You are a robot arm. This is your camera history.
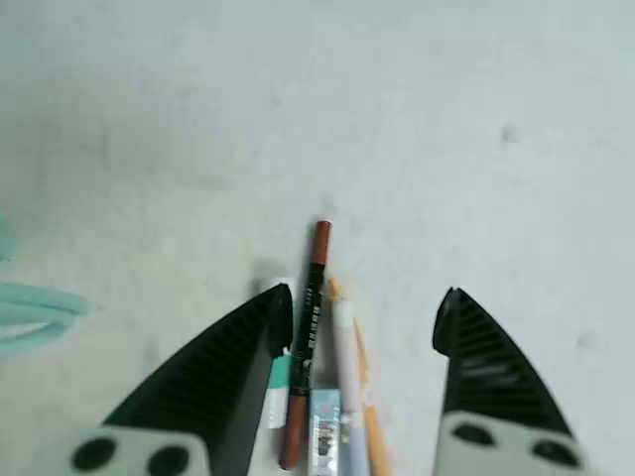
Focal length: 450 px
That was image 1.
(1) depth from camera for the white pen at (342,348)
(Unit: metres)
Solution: 0.257 m.
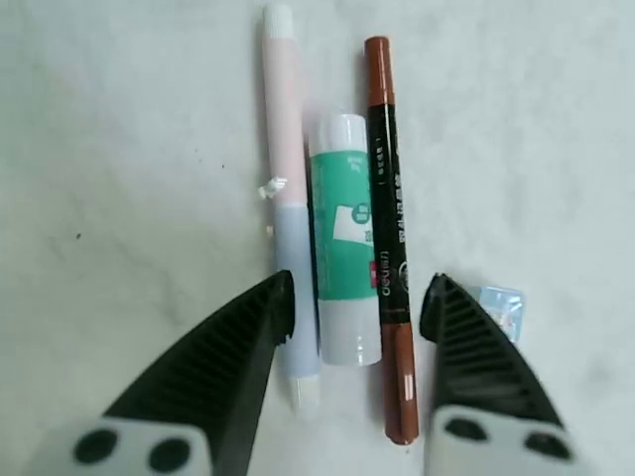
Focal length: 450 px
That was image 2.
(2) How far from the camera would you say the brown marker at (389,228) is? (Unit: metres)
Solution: 0.155 m.
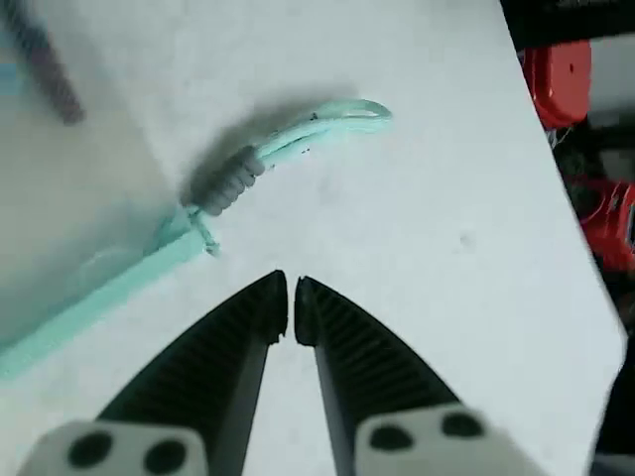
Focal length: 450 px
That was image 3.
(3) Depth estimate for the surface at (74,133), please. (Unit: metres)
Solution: 0.183 m.
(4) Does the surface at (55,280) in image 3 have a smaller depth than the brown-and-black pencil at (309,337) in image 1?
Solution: Yes.
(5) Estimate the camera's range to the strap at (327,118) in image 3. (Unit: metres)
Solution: 0.257 m.
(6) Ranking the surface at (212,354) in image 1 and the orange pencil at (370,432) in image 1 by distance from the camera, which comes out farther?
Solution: The orange pencil at (370,432) in image 1.
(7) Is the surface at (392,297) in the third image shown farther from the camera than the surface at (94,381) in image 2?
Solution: Yes.
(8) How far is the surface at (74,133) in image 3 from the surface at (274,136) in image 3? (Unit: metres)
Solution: 0.092 m.
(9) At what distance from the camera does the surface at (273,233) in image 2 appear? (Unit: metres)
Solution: 0.162 m.
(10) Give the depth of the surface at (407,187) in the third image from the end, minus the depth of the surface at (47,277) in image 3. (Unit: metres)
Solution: 0.098 m.
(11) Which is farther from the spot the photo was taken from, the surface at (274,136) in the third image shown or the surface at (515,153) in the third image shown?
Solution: The surface at (515,153) in the third image shown.
